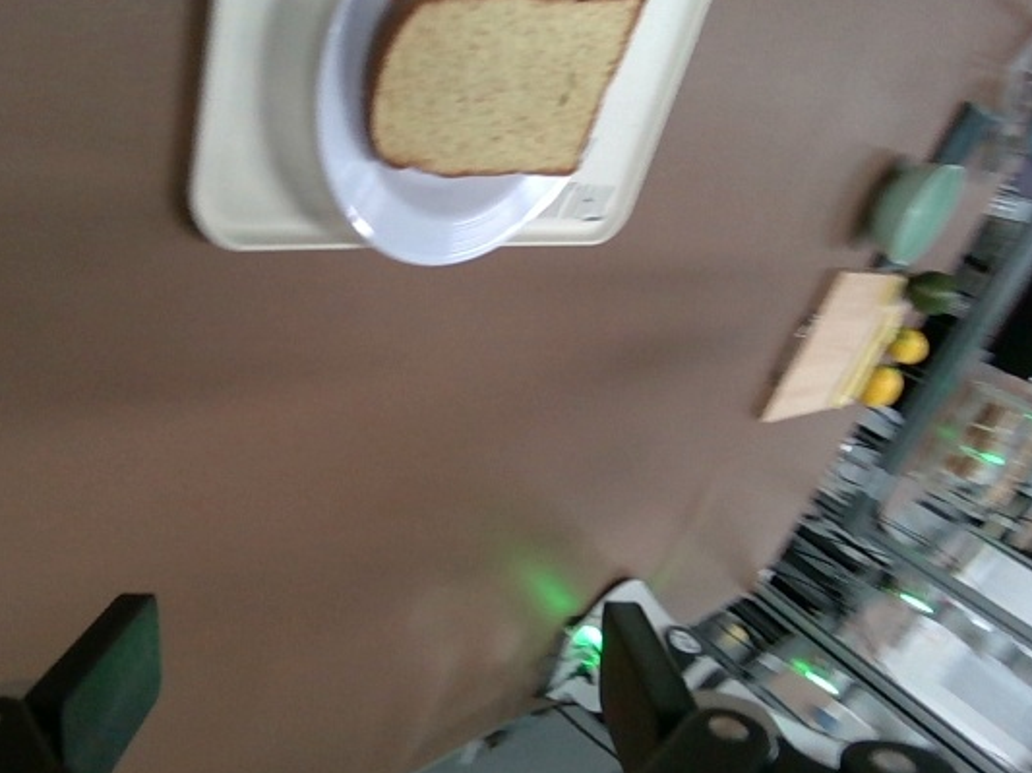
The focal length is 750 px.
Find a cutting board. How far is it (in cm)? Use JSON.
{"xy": [841, 343], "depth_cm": 110.1}
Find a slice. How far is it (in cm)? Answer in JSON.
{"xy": [492, 62], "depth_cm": 38.5}
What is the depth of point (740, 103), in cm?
66.8
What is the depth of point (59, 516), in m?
0.447
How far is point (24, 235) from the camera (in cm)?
35.8
